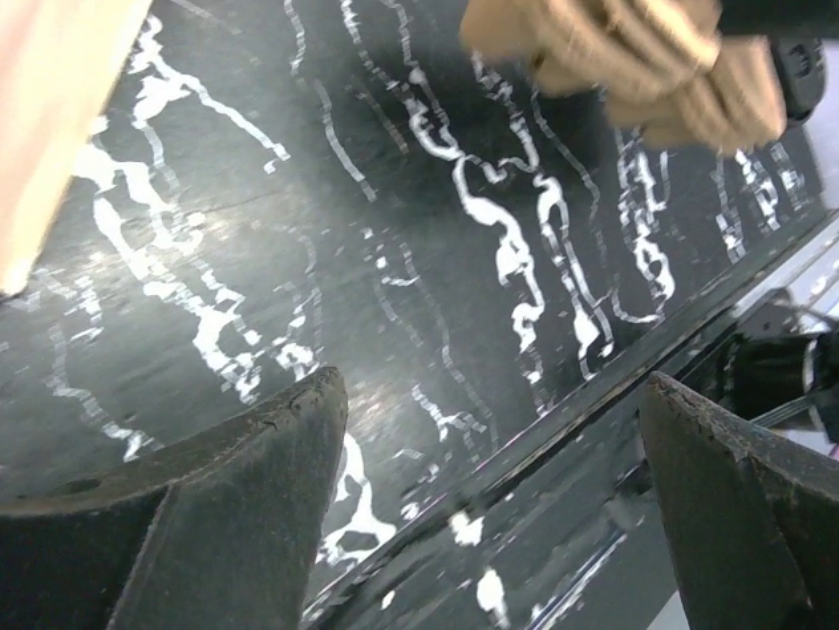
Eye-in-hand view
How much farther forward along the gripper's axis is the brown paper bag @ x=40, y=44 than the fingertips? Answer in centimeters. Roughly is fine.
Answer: 10 centimeters
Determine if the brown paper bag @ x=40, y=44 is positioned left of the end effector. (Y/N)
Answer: Y
